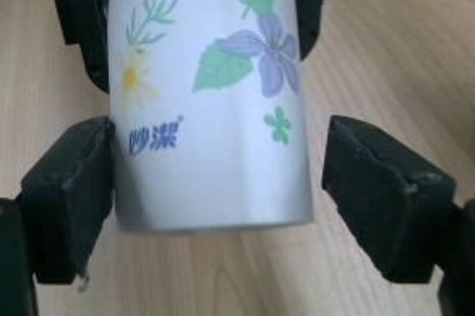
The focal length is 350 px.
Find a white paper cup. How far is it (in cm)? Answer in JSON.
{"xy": [206, 88], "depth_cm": 7.1}
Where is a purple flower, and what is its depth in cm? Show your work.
Pixel: (245, 44)
Endpoints: (247, 30), (295, 92)
Apparent size = √((295 − 247)² + (92 − 30)²) = 78 px
Actual size ≈ 1.7 cm
Depth = focal length × actual size ÷ apparent size = 350 × 1.7 ÷ 78 = 7.6 cm
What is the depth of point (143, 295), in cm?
15.3
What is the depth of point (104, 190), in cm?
8.0
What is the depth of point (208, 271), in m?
0.155
